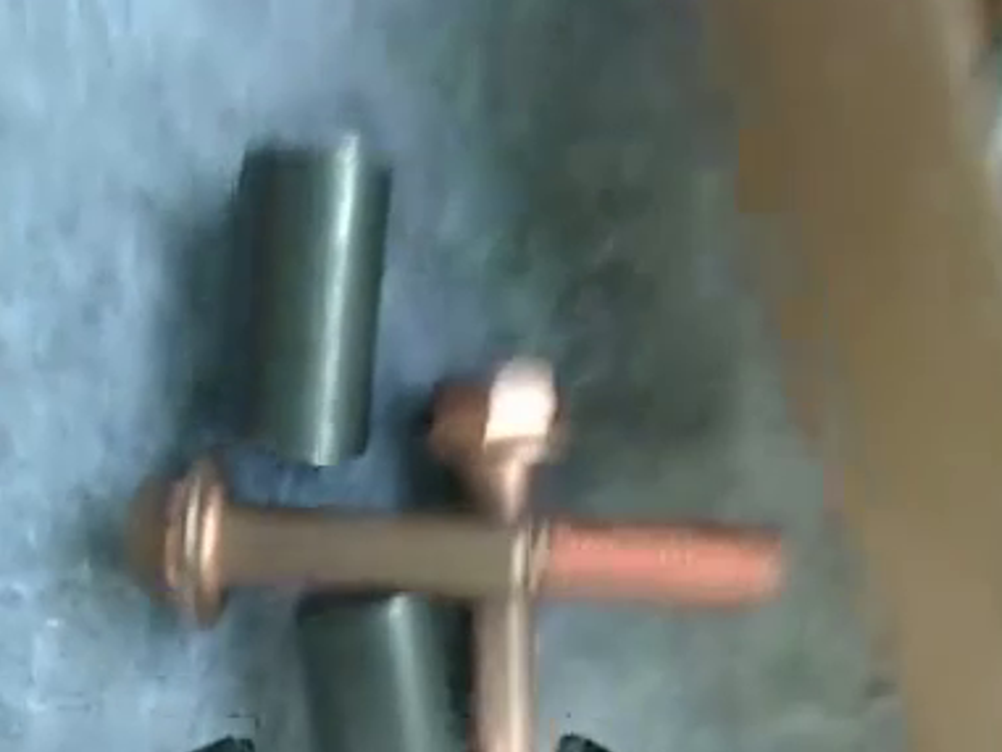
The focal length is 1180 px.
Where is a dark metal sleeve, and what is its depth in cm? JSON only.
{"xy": [309, 206], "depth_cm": 13.0}
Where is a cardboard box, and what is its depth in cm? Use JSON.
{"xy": [992, 445], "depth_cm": 11.8}
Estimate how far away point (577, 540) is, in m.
0.140
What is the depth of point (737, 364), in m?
0.153
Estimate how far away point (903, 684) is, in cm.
15.7
